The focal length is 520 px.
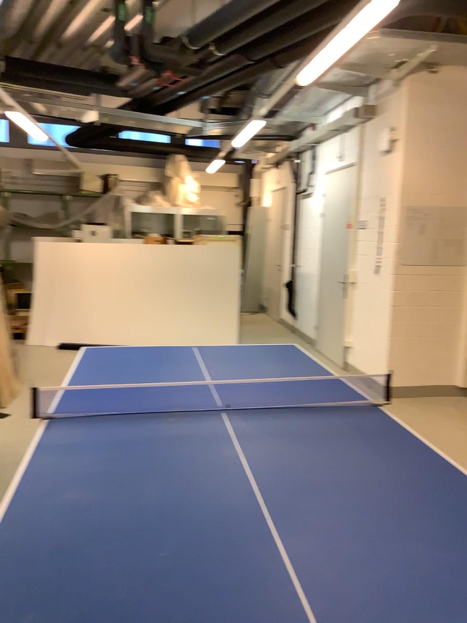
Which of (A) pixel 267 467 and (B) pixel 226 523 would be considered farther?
(A) pixel 267 467

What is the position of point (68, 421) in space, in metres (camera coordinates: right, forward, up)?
(-0.69, 2.17, -0.49)

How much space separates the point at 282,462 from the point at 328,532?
0.43 m

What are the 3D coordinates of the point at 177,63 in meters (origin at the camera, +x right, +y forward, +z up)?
(-0.46, 4.34, 2.02)

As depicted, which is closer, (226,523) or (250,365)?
(226,523)

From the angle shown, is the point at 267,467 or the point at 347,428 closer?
the point at 267,467

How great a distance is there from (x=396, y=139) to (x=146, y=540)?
14.3 feet

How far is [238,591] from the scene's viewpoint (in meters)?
1.17

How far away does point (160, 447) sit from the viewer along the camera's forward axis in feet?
6.29

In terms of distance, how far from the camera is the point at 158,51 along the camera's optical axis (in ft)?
13.5

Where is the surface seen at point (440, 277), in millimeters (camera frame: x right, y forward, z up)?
(1945, 4855, 255)

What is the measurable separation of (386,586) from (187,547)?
49 cm

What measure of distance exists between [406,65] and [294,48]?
0.99 m

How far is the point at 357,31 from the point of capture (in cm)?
306

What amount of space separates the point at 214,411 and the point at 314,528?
0.91 meters

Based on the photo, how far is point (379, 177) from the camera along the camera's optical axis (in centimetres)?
484

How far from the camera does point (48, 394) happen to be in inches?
87.1

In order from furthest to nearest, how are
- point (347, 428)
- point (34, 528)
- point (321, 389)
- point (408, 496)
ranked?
point (321, 389), point (347, 428), point (408, 496), point (34, 528)

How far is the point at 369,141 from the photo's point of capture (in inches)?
193

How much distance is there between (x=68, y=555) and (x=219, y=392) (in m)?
1.15

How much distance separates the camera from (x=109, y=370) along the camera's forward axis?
286cm

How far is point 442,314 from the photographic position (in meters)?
4.91

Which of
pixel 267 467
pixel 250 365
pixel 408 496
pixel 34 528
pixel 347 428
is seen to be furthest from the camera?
pixel 250 365
